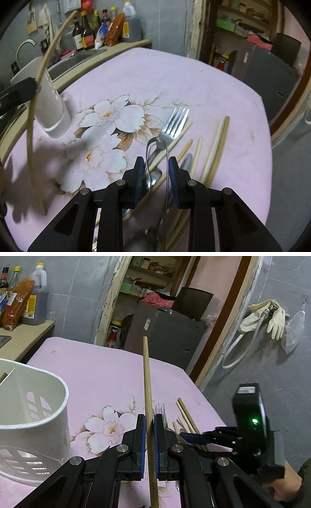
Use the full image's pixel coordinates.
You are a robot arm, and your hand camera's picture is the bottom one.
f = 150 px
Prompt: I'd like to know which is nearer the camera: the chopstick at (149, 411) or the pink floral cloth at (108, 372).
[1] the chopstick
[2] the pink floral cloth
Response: 1

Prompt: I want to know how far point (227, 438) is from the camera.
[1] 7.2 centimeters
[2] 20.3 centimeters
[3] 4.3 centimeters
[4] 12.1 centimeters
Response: 2

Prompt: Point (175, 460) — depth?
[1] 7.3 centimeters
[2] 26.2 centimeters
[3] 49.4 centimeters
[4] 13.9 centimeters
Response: 1

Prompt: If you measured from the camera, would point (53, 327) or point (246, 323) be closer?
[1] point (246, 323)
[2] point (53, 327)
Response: 2

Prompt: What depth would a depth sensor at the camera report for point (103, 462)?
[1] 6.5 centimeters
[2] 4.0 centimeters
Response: 1

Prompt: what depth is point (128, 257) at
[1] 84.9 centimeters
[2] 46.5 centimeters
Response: 2

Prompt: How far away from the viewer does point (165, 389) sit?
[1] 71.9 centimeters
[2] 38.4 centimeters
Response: 2

